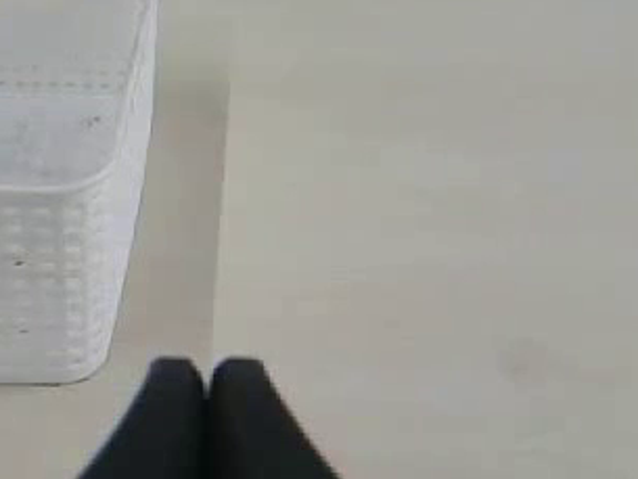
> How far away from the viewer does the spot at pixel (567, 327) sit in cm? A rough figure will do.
about 41 centimetres
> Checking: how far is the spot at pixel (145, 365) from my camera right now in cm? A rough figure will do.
about 37 centimetres
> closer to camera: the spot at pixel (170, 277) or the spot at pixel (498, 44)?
the spot at pixel (170, 277)
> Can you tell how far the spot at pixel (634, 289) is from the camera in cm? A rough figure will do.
about 43 centimetres
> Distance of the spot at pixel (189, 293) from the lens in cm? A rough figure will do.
about 40 centimetres
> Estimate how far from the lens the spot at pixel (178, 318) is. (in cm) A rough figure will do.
about 39 centimetres
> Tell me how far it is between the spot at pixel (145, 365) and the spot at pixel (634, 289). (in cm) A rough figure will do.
about 19 centimetres
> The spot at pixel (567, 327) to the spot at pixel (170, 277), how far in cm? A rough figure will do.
about 15 centimetres
